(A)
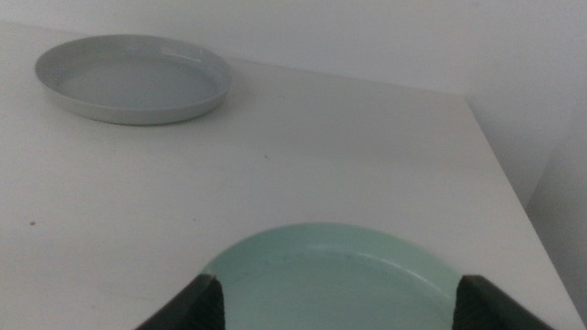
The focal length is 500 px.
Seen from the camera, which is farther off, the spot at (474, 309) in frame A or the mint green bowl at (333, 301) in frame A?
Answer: My answer is the mint green bowl at (333, 301) in frame A.
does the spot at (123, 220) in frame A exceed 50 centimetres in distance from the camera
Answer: no
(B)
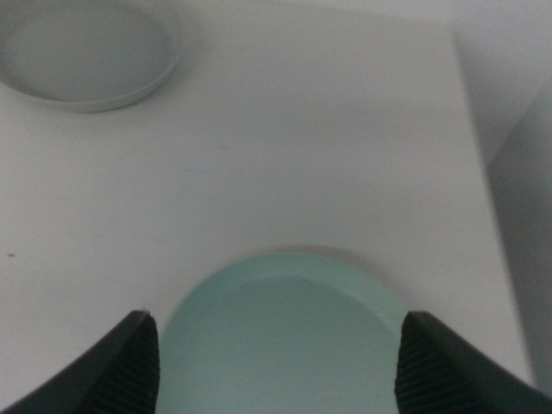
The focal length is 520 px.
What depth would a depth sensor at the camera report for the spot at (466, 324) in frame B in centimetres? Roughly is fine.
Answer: Its depth is about 38 centimetres.
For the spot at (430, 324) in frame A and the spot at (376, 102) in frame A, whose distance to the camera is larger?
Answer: The spot at (376, 102) in frame A is more distant.
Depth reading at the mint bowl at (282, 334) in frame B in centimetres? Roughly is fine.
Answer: Looks like 36 centimetres.
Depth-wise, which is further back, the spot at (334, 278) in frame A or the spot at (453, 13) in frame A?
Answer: Probably the spot at (453, 13) in frame A.
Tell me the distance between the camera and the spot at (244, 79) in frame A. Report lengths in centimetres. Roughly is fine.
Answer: Close to 59 centimetres.
